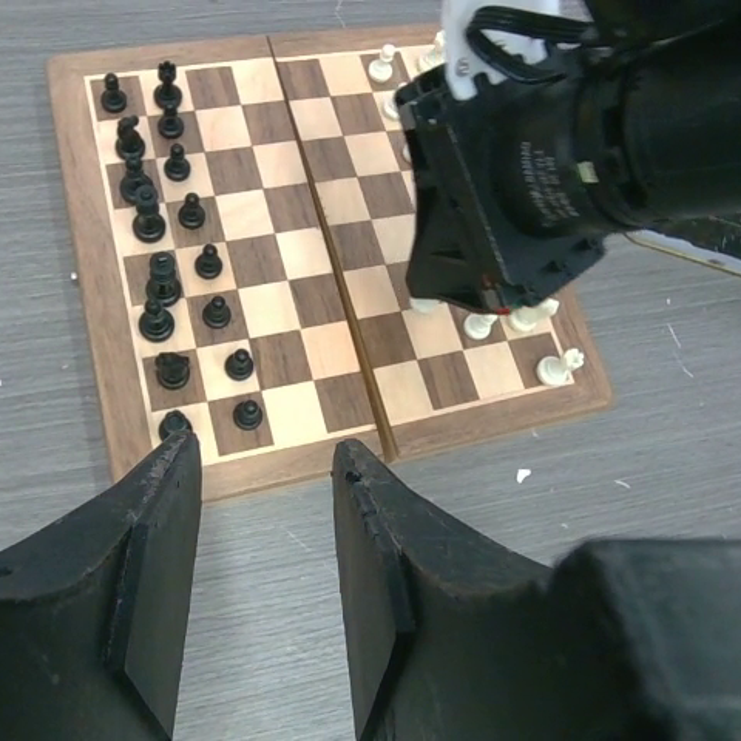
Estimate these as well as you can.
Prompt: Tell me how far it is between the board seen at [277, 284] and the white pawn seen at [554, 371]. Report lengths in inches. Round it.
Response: 7 inches

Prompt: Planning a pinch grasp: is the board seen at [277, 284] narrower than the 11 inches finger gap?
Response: yes

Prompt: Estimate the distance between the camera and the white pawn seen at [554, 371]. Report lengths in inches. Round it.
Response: 15 inches

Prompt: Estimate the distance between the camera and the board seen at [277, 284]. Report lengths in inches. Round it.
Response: 15 inches

